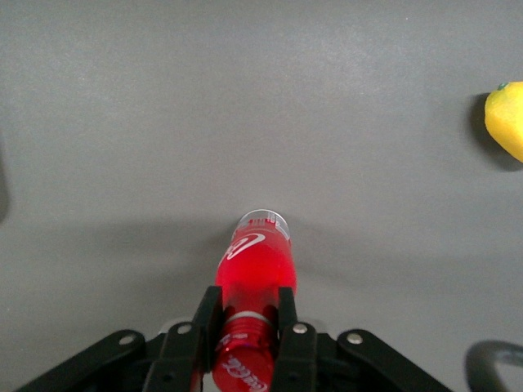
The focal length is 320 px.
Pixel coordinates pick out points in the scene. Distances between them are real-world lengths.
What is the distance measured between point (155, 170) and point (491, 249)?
0.334 meters

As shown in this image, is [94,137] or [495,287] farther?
[495,287]

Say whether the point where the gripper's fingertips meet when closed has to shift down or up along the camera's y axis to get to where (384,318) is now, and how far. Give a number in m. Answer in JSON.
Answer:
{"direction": "down", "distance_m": 0.070}

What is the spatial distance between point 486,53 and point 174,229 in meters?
0.328

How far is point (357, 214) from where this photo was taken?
0.301m

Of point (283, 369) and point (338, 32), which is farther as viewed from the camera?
point (338, 32)

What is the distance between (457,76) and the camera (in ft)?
0.931

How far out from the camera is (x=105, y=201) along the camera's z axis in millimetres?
295

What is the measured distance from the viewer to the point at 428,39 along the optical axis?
27.9 centimetres

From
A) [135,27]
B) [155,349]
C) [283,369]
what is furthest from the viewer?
[135,27]

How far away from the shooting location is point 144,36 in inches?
10.85

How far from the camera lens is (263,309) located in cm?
13.6

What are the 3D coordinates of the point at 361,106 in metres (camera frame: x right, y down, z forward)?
(0.087, -0.082, 0.287)

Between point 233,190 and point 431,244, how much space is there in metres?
0.200

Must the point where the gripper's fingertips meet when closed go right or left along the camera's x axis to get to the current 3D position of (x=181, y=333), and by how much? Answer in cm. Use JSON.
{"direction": "left", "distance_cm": 1.9}

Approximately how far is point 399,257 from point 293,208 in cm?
11.5

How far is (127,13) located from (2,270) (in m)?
0.270

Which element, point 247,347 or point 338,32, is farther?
point 338,32

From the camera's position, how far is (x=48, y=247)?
0.985ft

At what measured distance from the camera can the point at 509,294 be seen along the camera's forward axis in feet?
1.033

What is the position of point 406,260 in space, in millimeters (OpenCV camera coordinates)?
(139, 63, 308)

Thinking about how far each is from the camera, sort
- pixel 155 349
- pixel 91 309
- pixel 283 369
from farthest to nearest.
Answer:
pixel 91 309 > pixel 155 349 > pixel 283 369

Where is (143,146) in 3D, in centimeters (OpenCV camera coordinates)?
(-11.2, -4.6, 28.9)

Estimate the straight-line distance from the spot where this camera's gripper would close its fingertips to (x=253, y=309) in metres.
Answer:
0.022

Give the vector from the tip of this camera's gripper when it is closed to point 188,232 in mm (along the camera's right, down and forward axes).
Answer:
(-63, -19, 145)

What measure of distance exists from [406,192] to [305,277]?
0.126 meters

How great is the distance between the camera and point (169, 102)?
28.4cm
